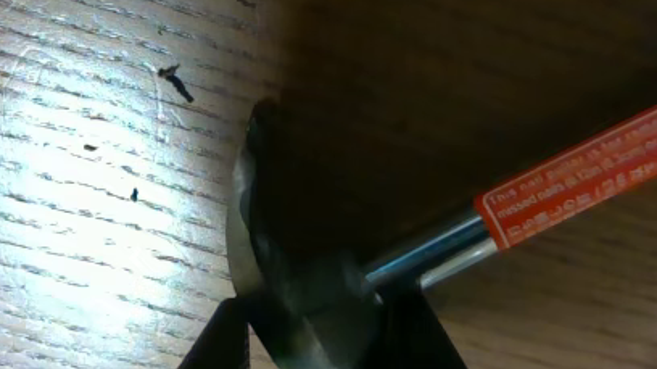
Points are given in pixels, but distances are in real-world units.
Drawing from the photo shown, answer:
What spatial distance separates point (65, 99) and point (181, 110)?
1.9 cm

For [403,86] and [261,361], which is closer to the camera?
[403,86]

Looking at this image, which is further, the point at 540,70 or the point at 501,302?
the point at 501,302

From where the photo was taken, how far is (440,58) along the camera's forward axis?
0.084m

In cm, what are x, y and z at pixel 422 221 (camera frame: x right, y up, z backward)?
(1.7, -0.7, -9.7)

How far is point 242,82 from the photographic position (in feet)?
0.273

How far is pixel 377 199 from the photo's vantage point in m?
0.095

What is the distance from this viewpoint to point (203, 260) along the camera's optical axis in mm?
98

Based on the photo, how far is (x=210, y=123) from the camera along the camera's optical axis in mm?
86

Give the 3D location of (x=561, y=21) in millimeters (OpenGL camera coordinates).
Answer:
(36, 25, -83)

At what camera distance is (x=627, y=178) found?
8.5cm

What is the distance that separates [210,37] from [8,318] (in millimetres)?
71

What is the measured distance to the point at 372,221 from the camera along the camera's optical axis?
0.097m

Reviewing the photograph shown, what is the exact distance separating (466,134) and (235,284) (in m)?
0.047

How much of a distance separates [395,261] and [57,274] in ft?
0.210

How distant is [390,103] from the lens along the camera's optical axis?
0.285ft

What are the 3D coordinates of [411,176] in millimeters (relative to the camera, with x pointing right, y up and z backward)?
(14, 2, -93)

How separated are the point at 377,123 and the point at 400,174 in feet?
0.035

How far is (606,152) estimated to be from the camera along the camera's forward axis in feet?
0.278

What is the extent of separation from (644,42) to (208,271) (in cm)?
8.4

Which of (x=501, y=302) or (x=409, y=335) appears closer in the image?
(x=409, y=335)
